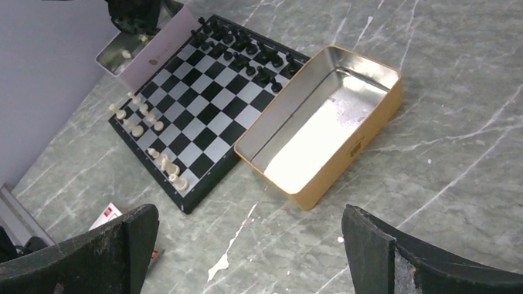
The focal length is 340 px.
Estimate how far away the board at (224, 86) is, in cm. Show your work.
Real size ≈ 28.1 cm
Opposite edges: (147, 169), (269, 38)
Apparent size = sqrt((269 - 147)^2 + (169 - 38)^2) = 179 px
Depth = focal length * real size / apparent size = 340 * 28.1 / 179 = 53.4 cm
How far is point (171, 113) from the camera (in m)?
0.55
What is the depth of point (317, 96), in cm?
45.7
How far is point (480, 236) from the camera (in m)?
0.32
